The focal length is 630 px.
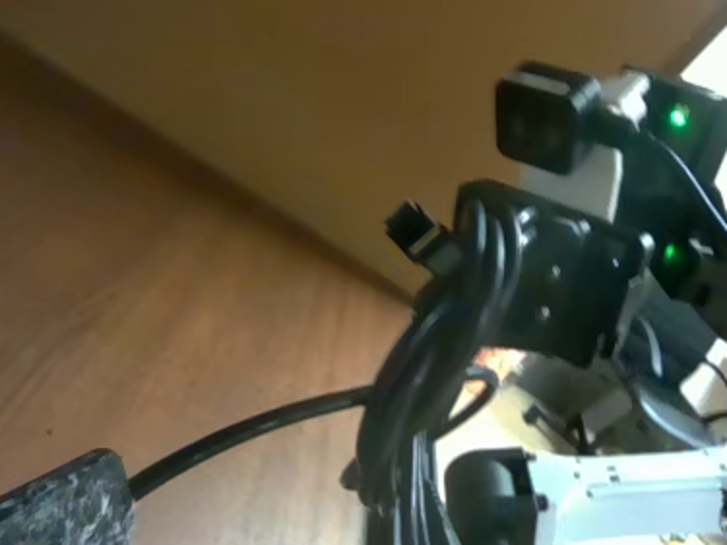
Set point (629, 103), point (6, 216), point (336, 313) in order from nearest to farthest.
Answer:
point (629, 103), point (6, 216), point (336, 313)

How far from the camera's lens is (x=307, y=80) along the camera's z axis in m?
0.907

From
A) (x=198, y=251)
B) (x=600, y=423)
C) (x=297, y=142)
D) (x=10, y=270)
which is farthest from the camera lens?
(x=600, y=423)

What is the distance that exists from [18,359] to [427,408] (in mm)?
445

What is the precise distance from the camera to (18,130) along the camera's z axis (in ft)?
2.478

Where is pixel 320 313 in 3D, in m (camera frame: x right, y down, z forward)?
(-0.053, 0.053, 0.838)

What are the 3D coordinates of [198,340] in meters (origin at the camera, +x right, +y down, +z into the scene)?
(-0.164, 0.069, 0.665)

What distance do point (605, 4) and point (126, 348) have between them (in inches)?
28.64

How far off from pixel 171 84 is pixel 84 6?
0.469ft

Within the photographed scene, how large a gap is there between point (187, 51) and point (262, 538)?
2.183 feet

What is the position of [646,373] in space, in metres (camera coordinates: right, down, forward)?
(1.221, 0.436, 2.589)

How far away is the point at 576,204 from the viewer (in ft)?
0.982

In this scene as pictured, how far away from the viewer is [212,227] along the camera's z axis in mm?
841

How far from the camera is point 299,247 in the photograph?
3.085 ft

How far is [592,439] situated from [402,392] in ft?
10.091

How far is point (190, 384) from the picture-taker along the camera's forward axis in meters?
0.611

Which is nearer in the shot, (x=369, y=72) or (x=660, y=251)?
(x=660, y=251)

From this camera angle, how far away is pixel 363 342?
2.775 feet

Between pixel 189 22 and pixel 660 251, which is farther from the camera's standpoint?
pixel 189 22

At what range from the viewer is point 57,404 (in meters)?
0.515

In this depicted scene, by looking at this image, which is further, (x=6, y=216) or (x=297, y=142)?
(x=297, y=142)

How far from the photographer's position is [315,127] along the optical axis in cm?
93.6

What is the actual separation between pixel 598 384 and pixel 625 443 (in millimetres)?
292
